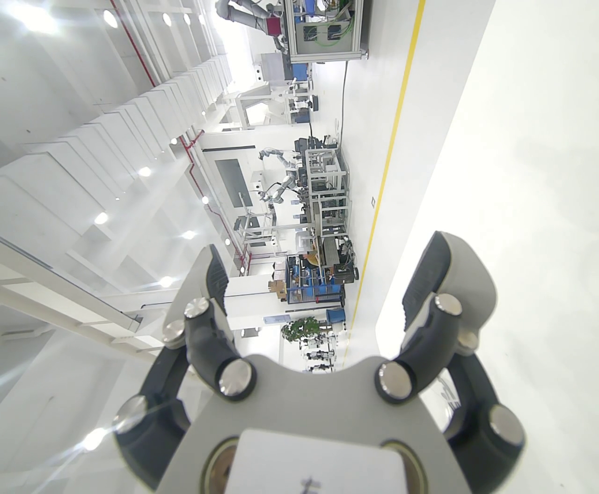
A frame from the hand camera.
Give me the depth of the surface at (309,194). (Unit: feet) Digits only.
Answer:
14.1
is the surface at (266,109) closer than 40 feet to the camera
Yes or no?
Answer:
yes
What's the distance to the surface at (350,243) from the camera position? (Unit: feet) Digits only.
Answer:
14.6
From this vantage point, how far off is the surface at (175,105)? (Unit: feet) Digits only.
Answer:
15.3
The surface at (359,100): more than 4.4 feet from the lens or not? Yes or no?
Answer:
yes
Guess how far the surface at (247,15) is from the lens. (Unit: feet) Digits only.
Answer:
8.1
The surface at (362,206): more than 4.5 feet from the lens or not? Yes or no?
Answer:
yes
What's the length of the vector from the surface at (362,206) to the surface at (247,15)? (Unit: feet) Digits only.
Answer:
9.2
